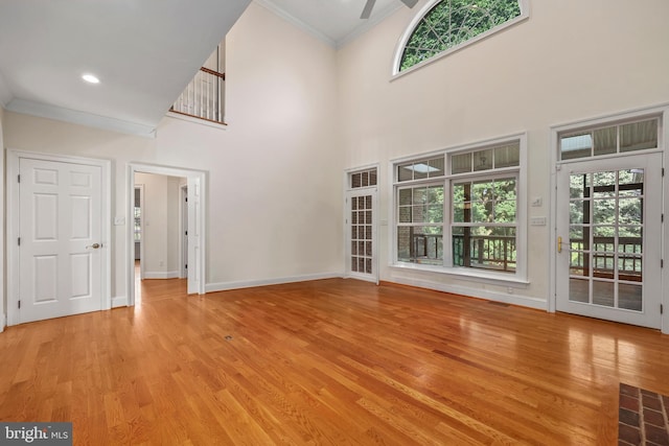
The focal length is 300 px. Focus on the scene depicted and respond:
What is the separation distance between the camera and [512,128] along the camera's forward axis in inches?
167

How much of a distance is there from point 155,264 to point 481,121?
699cm

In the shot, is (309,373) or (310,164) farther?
(310,164)

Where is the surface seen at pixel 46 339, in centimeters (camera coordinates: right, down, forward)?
(-295, 120, 303)

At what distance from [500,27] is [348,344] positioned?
4.90m

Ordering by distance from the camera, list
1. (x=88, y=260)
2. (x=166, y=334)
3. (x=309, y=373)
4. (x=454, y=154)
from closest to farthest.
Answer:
(x=309, y=373), (x=166, y=334), (x=88, y=260), (x=454, y=154)

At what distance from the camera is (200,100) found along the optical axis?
17.1 feet

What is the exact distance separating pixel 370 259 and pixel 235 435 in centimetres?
485

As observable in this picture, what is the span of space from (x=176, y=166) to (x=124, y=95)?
4.99ft

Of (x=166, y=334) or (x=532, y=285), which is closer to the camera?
(x=166, y=334)

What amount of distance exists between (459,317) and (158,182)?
6.55m

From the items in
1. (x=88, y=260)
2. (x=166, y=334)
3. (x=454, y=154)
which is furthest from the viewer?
(x=454, y=154)

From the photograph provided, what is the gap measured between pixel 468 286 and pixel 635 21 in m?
3.78

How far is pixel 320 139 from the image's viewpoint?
21.7ft

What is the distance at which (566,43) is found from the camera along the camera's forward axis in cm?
380

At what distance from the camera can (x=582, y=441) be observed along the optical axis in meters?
1.57

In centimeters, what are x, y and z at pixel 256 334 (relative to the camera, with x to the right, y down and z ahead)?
(-83, 120, 316)

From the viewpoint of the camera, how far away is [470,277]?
15.2 feet

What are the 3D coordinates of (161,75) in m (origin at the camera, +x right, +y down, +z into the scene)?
(-1.71, -1.46, 2.93)

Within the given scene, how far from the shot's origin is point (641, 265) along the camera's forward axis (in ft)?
10.9

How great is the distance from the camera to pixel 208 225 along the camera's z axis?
5078 millimetres

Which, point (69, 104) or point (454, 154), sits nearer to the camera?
point (69, 104)

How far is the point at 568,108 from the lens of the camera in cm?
378
